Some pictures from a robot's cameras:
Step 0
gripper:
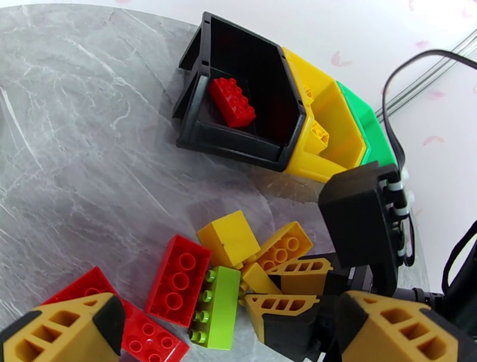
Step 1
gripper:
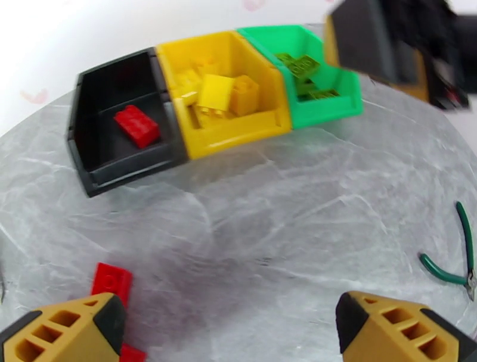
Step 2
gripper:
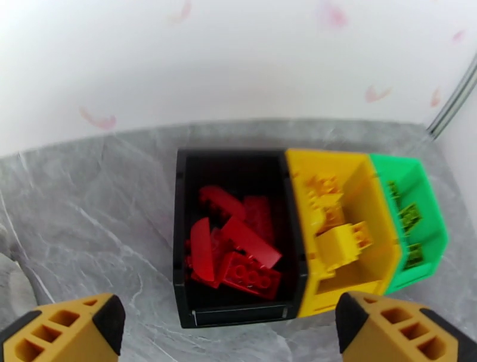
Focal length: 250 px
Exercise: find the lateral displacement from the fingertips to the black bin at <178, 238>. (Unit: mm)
49 mm left
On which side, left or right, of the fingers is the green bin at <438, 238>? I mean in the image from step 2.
right
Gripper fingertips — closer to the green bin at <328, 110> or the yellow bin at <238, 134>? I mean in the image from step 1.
the yellow bin
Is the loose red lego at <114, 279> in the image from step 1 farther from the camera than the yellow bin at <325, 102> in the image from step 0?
nope
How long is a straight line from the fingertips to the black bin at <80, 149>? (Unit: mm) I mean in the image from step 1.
231 mm
